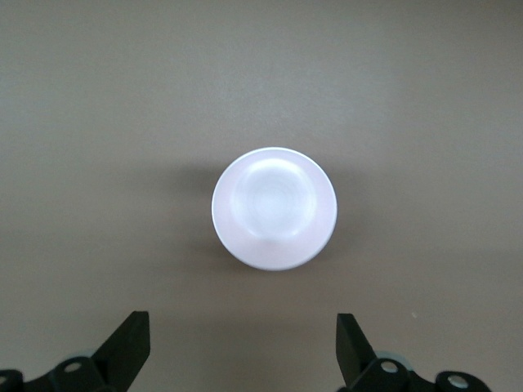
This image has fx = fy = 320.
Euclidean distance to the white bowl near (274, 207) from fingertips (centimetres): 17.8
